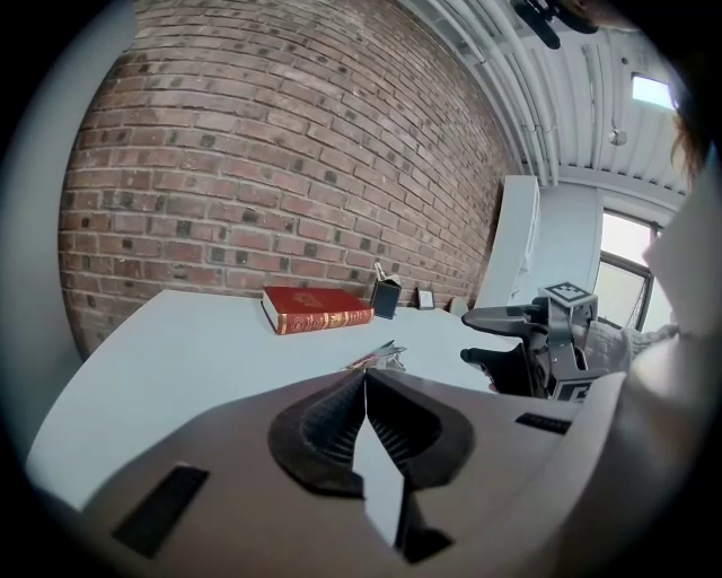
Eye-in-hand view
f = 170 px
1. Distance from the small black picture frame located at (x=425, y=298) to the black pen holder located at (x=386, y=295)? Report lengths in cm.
roughly 37.7 centimeters
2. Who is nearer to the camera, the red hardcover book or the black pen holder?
the red hardcover book
